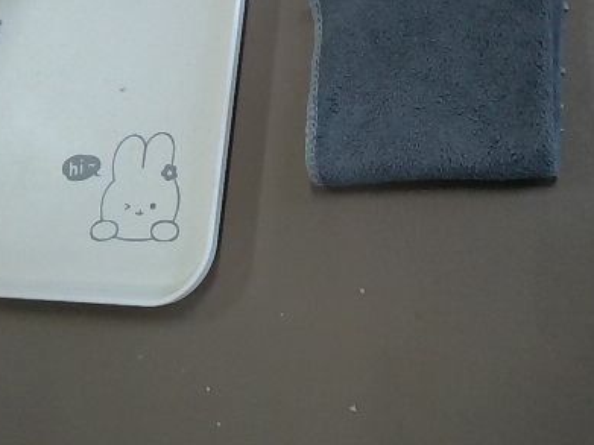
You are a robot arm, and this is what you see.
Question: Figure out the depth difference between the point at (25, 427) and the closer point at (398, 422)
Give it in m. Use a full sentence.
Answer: The front-to-back separation from the point at (398, 422) back to the point at (25, 427) is 0.09 metres.

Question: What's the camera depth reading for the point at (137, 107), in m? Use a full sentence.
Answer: The range from the camera to the point at (137, 107) is 0.42 metres.

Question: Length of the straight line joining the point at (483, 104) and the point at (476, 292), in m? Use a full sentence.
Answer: The straight-line distance between the point at (483, 104) and the point at (476, 292) is 0.09 metres.

